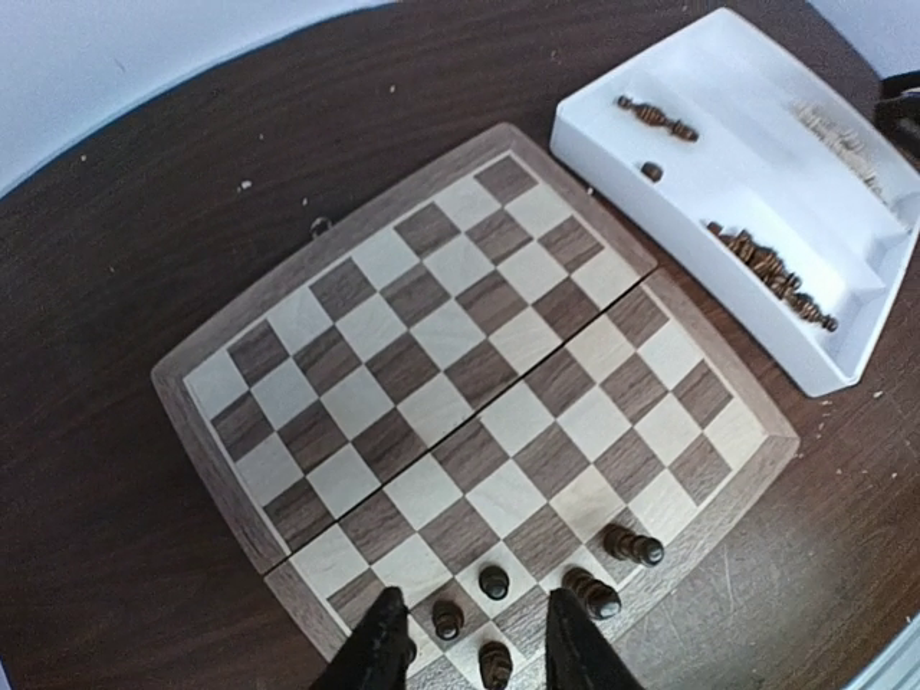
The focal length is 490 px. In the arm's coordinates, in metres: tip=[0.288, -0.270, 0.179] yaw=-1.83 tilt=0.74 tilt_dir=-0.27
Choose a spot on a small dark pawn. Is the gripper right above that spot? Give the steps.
Small dark pawn: pixel (493, 578)
Spot straight below the gripper: (473, 553)
Gap right in the image ~ 0.010 m
Gap up in the image ~ -0.012 m
Image right, in the arm's axes = (cos(yaw), sin(yaw)) = (cos(-1.83), sin(-1.83)) = (-0.256, -0.967)
Image up, in the arm's axes = (-sin(yaw), cos(yaw)) = (0.967, -0.256)
Move = gap right * image right + gap up * image up = 0.010 * (-0.256, -0.967) + (-0.012) * (0.967, -0.256) = (-0.014, -0.007) m
New position = tip + move = (0.288, -0.270) + (-0.014, -0.007) = (0.274, -0.277) m
Length of the move = sqrt((-0.014)**2 + (-0.007)**2) = 0.016 m
Lined up (within 0.02 m)? 0.016 < 0.02, so yes
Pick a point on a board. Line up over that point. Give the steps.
Board: pixel (465, 384)
Spot straight below the gripper: (473, 553)
Gap right in the image ~ -0.005 m
Gap up in the image ~ 0.088 m
Image right, in the arm's axes = (cos(yaw), sin(yaw)) = (cos(-1.83), sin(-1.83)) = (-0.256, -0.967)
Image up, in the arm's axes = (-sin(yaw), cos(yaw)) = (0.967, -0.256)
Move = gap right * image right + gap up * image up = -0.005 * (-0.256, -0.967) + 0.088 * (0.967, -0.256) = (0.086, -0.018) m
New position = tip + move = (0.288, -0.270) + (0.086, -0.018) = (0.374, -0.288) m
Length of the move = sqrt(0.086**2 + (-0.018)**2) = 0.088 m
Lined up already (within 0.02 m)? 0.088 >= 0.02, so no
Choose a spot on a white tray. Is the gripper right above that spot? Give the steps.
White tray: pixel (758, 173)
Spot straight below the gripper: (473, 553)
Gap right in the image ~ 0.215 m
Gap up in the image ~ 0.255 m
Image right, in the arm's axes = (cos(yaw), sin(yaw)) = (cos(-1.83), sin(-1.83)) = (-0.256, -0.967)
Image up, in the arm's axes = (-sin(yaw), cos(yaw)) = (0.967, -0.256)
Move = gap right * image right + gap up * image up = 0.215 * (-0.256, -0.967) + 0.255 * (0.967, -0.256) = (0.192, -0.273) m
New position = tip + move = (0.288, -0.270) + (0.192, -0.273) = (0.480, -0.543) m
Length of the move = sqrt(0.192**2 + (-0.273)**2) = 0.334 m
Lined up (within 0.02 m)? 0.334 >= 0.02, so no
